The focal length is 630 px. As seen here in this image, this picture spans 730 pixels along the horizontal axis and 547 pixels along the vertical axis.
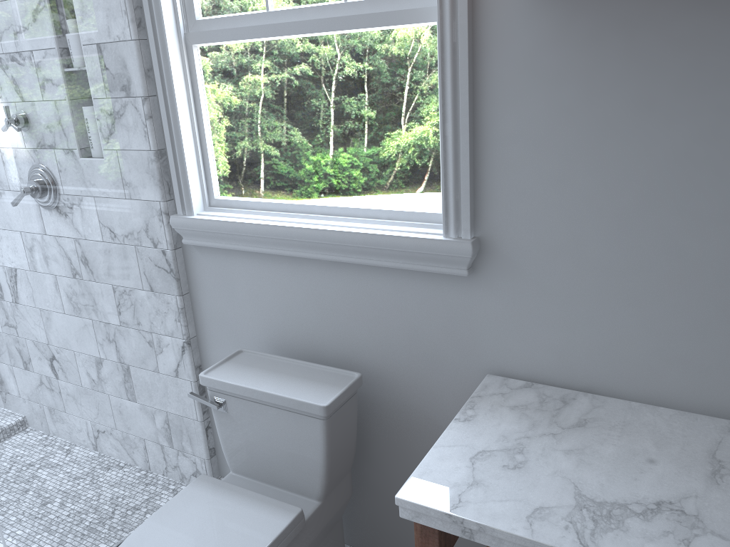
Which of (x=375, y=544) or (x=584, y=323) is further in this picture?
(x=375, y=544)

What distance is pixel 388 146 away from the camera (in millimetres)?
13516

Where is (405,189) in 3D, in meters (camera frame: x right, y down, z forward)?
(0.88, -1.81, 13.63)

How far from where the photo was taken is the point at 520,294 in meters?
1.55

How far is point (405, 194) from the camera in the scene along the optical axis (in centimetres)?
279

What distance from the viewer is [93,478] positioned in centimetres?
405

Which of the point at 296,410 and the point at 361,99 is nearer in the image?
the point at 296,410

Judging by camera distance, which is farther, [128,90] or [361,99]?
[361,99]

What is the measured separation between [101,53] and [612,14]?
14.7ft

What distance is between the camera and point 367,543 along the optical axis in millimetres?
2104

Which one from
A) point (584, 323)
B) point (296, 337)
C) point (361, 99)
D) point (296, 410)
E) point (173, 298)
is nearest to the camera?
point (584, 323)

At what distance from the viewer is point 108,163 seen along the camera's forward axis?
15.1ft

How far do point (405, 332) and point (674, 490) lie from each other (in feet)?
2.56

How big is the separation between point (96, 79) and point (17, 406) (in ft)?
7.93

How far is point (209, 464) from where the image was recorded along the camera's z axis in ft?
7.68

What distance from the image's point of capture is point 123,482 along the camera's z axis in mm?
4152

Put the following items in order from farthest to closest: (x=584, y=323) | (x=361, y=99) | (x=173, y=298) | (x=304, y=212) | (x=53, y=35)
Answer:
(x=361, y=99), (x=53, y=35), (x=173, y=298), (x=304, y=212), (x=584, y=323)

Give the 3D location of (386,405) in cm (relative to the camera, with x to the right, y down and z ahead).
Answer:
(6, 39, 188)

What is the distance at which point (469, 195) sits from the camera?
1.51 meters

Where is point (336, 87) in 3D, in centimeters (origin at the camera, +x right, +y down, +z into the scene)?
(-60, -395, 1344)

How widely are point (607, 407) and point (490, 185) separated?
59cm

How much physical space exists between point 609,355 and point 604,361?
2 centimetres

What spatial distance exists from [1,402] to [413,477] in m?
3.96
